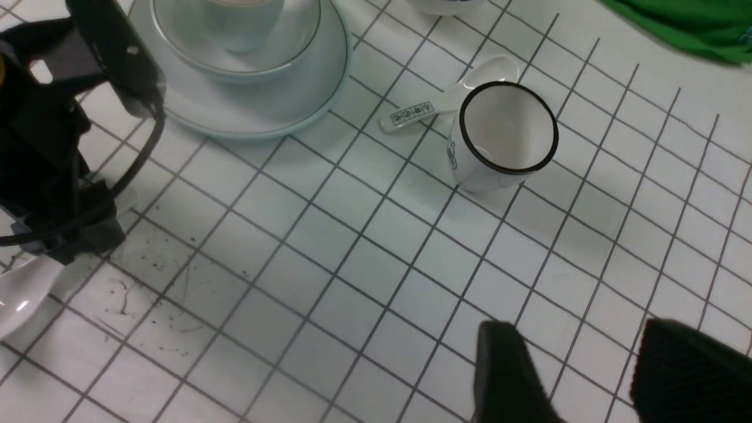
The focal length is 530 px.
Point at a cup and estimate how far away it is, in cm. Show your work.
Location: (502, 145)
Edges: (448, 142), (557, 125)
Size in the image = √((557 - 448)² + (142 - 125)²) = 110 px
Real size ≈ 8.6 cm
Distance = focal length × real size / size in the image = 530 × 8.6 / 110 = 41.4 cm
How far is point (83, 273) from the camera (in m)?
0.382
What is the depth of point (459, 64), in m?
0.511
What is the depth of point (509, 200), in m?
0.475
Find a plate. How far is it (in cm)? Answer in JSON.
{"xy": [228, 110], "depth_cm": 43.0}
